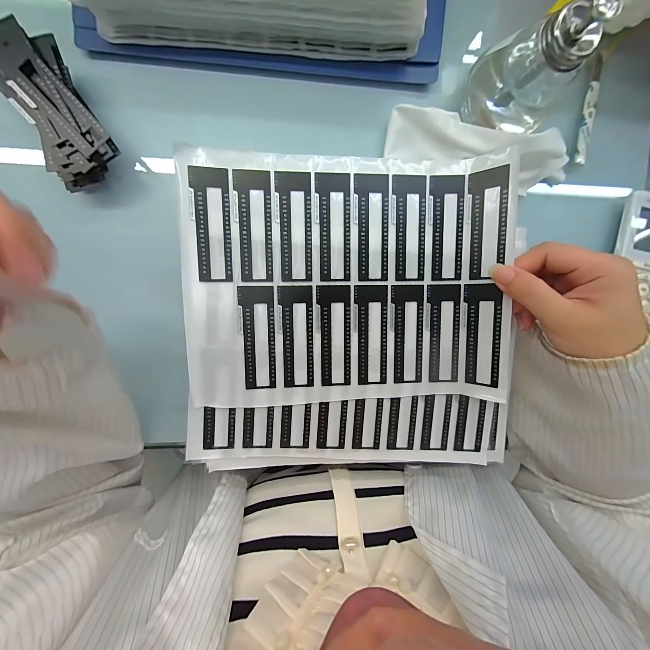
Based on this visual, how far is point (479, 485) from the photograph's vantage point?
282 mm

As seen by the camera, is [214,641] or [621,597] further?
[621,597]

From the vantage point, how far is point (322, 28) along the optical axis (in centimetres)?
24.1

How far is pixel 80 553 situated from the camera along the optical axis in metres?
0.204

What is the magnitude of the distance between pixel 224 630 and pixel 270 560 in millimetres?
48

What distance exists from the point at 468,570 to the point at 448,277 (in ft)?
0.695

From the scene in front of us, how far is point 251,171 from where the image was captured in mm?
225

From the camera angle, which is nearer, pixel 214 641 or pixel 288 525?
pixel 214 641

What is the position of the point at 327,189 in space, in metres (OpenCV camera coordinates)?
(0.002, -0.111, 0.233)

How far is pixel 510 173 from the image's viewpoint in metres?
0.220

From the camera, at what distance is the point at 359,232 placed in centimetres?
23.9

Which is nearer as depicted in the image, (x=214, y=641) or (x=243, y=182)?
(x=214, y=641)

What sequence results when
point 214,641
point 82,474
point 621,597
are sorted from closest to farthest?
point 214,641 < point 621,597 < point 82,474

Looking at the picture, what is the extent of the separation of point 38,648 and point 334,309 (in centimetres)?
27.4

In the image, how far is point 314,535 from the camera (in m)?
0.242

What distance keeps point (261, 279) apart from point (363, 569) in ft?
0.789

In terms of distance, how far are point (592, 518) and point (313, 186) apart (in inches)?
14.12

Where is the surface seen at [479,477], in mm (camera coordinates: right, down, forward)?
(158, 156, 292)

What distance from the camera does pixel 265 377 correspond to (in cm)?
24.4

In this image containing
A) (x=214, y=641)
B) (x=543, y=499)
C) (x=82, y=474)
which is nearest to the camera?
(x=214, y=641)

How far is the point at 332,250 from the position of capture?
0.785 ft

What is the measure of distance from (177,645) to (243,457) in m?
0.111

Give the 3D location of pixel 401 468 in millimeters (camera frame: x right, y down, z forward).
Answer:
(82, 154, 305)
